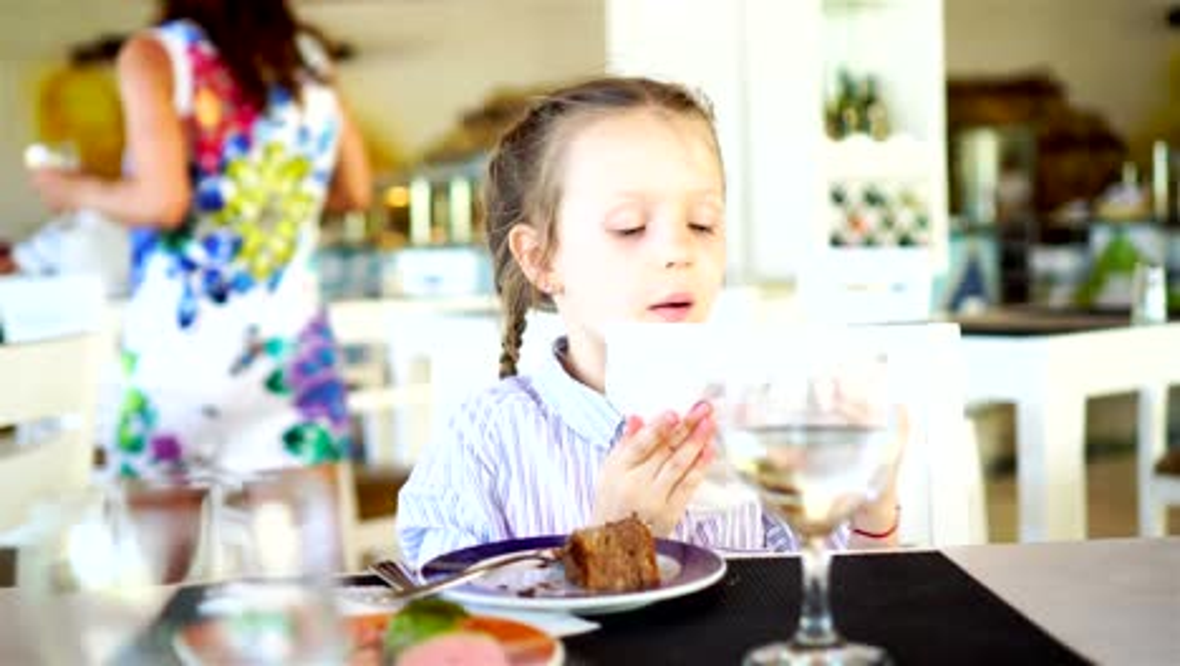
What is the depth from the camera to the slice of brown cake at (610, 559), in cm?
99.1
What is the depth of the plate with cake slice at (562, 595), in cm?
99.3
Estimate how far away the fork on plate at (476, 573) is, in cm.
102.5
